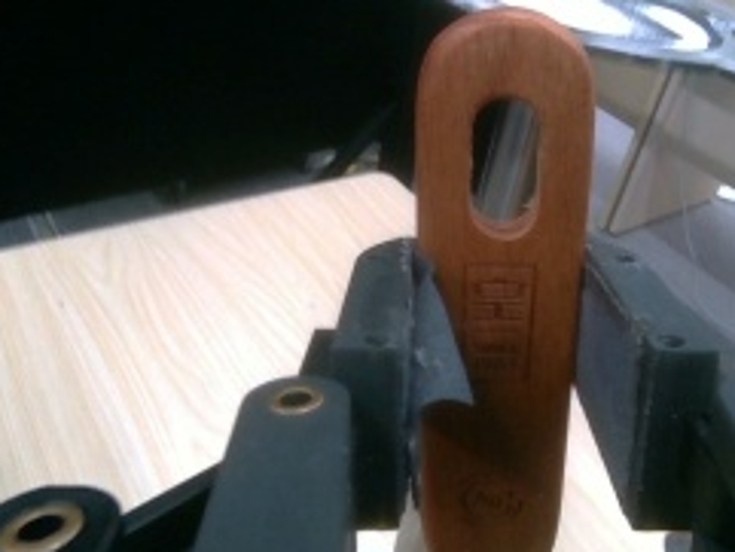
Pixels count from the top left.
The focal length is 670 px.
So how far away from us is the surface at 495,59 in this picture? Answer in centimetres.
7.9 centimetres
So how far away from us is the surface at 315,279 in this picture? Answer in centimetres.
65.1 centimetres
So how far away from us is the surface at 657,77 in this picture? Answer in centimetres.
166.5 centimetres
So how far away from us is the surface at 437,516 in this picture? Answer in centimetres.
10.0 centimetres
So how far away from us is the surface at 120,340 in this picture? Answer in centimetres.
56.6 centimetres
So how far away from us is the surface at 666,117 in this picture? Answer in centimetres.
172.5 centimetres
